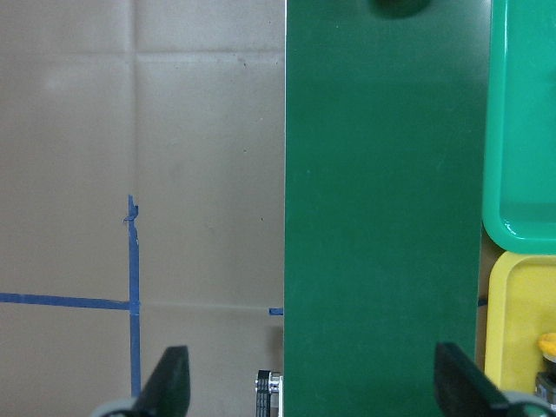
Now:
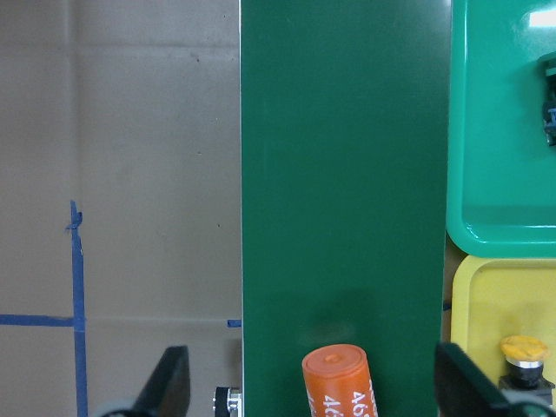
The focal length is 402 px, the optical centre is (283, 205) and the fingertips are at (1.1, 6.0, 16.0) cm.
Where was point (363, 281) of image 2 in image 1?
[399, 278]
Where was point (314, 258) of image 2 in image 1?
[352, 254]
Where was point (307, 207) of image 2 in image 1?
[346, 206]
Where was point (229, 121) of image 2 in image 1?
[273, 120]
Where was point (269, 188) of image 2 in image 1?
[310, 186]
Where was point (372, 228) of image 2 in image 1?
[408, 227]
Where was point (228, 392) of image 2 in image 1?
[270, 375]
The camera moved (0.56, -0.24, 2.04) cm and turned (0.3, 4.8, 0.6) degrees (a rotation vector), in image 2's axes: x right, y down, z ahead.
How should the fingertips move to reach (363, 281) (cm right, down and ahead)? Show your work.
In image 1: (399, 278)
Lens distortion: small
Corrected for the turn = (399, 278) rotated by (-0.3, -4.8, -0.6) degrees = (364, 278)
Disparity in y = 278 - 281 = -3 px, too small to triangulate
Depth by eye ~ 29.4 cm
Right of the camera = (x - centre x) * depth / focal length = (363 - 283) * 29.4 / 402 = 5.9 cm
Down from the camera = (y - centre y) * depth / focal length = (281 - 205) * 29.4 / 402 = 5.6 cm
Offset = (right, down, depth) - fingertips = (5.9, 5.6, 29.4) - (1.1, 6.0, 16.0) = (4.8, -0.4, 13.4) cm
Is that point where the fingertips would close? no
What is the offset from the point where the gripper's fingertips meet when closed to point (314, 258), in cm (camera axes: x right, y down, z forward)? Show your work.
In image 1: (352, 254)
Lens distortion: small
Corrected for the turn = (352, 254) rotated by (-0.3, -4.8, -0.6) degrees = (318, 255)
Disparity in x = 318 - 314 = 4 px, too small to triangulate
Depth by eye ~ 29.3 cm
Right of the camera = (x - centre x) * depth / focal length = (314 - 283) * 29.3 / 402 = 2.3 cm
Down from the camera = (y - centre y) * depth / focal length = (258 - 205) * 29.3 / 402 = 3.9 cm
Offset = (right, down, depth) - fingertips = (2.3, 3.9, 29.3) - (1.1, 6.0, 16.0) = (1.2, -2.1, 13.3) cm
Is that point where the fingertips would close? no
